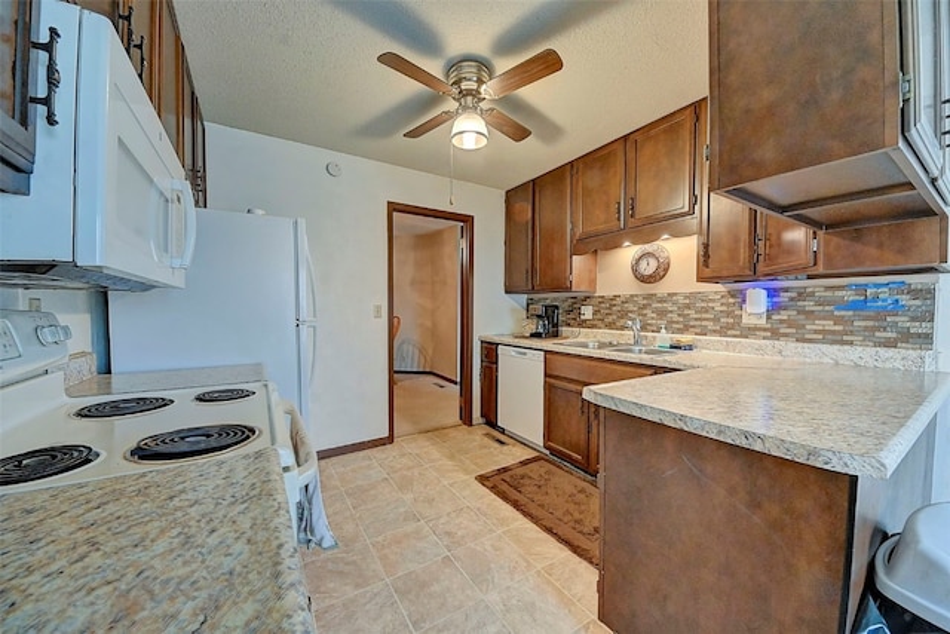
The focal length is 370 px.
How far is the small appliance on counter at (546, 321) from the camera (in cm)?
337.7
